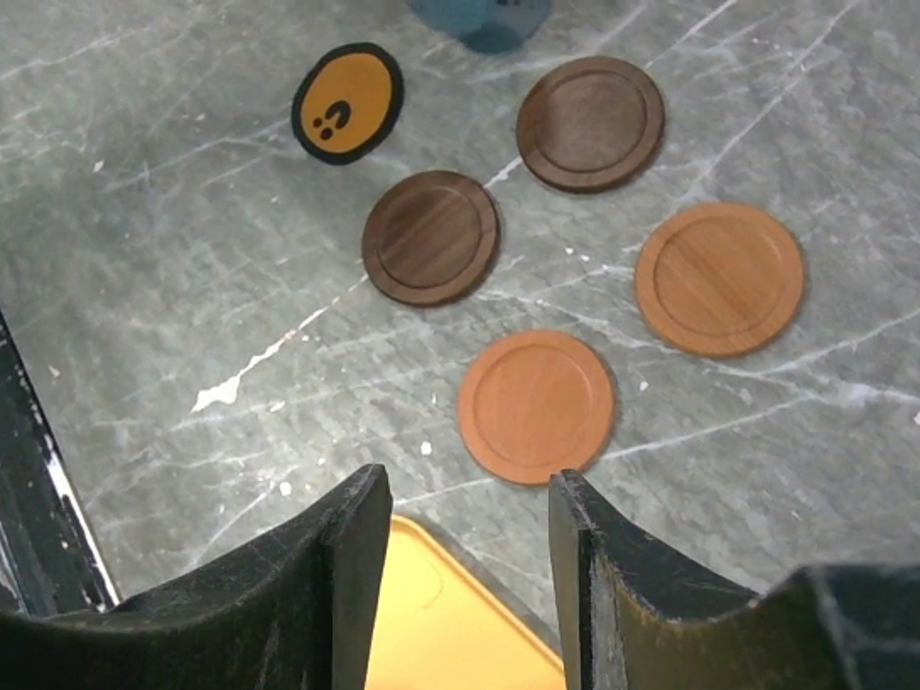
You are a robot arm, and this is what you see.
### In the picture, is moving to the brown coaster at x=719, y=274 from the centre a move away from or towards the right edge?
Towards

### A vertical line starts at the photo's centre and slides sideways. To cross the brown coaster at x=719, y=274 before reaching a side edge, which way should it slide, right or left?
Right

